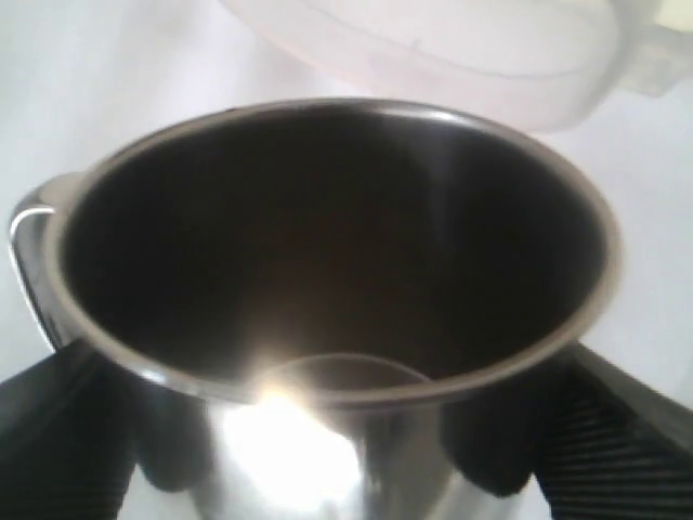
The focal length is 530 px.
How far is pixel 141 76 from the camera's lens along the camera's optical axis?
41.6 cm

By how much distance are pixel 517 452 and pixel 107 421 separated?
0.07 metres

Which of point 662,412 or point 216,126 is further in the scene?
point 216,126

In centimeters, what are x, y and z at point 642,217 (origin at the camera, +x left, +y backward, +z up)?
(-18.7, -33.8, 1.1)

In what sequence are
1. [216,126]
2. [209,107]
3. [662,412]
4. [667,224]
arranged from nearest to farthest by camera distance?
[662,412]
[216,126]
[667,224]
[209,107]

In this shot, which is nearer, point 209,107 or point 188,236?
point 188,236

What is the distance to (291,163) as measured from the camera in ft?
0.43

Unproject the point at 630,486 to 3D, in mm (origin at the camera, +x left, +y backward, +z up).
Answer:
(-40, -75, -35)

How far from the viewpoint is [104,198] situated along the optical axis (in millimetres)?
109

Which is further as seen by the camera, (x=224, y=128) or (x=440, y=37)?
(x=440, y=37)

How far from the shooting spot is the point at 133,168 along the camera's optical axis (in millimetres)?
115

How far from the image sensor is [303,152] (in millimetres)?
131

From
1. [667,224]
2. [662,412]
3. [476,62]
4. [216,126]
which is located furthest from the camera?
[476,62]

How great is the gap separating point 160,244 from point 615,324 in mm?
308

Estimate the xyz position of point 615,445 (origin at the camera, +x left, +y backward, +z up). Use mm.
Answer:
(-40, -79, -31)

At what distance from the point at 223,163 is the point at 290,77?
284mm

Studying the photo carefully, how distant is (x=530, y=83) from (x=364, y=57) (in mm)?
115

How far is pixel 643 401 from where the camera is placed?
0.257 feet

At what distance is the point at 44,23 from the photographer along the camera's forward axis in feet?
1.43

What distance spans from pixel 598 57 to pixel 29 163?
0.43 m

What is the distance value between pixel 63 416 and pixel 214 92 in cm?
36.1

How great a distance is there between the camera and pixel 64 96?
42.7cm

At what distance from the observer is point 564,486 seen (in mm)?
90
